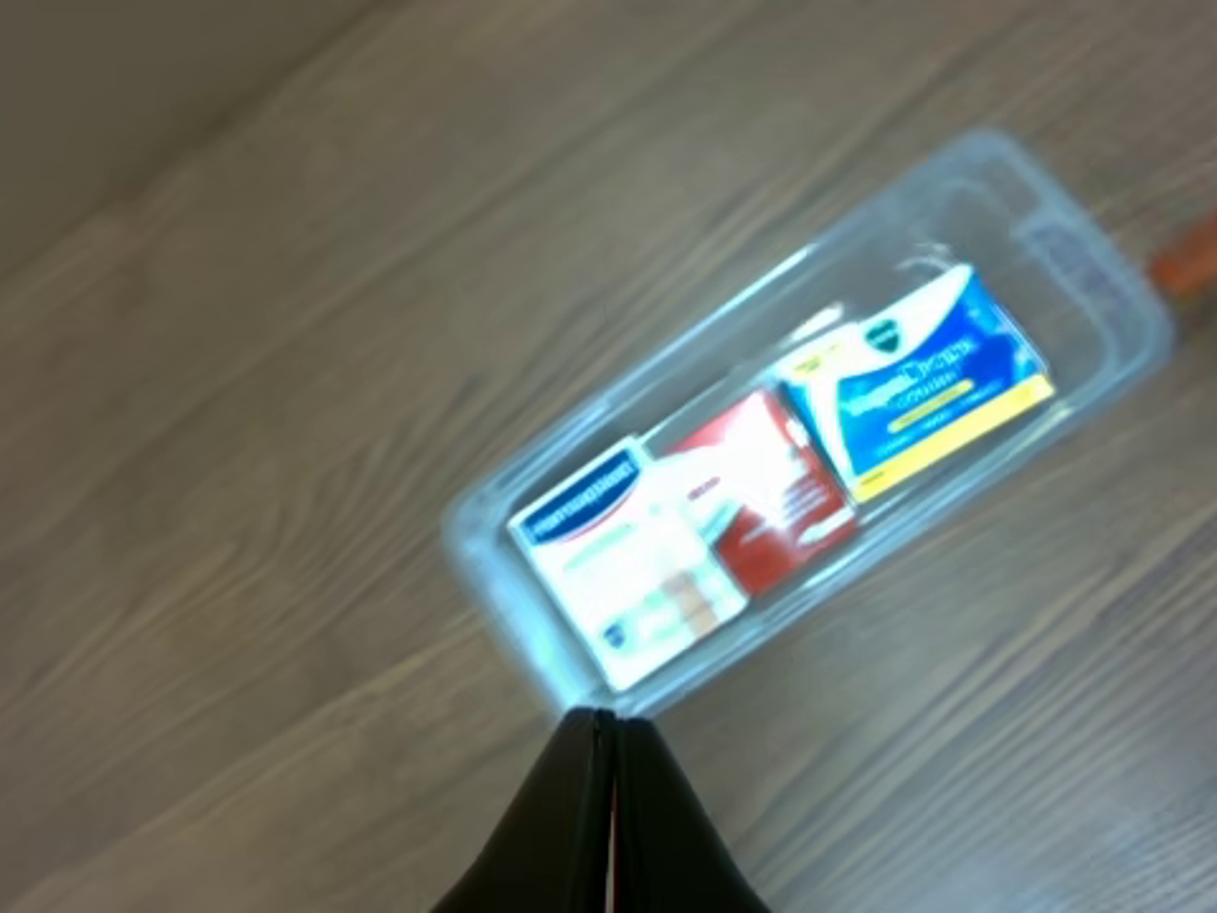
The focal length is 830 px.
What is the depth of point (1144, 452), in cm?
43.5
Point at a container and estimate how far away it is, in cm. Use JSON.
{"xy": [832, 287], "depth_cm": 47.2}
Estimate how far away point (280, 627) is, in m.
0.501
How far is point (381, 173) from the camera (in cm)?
52.9
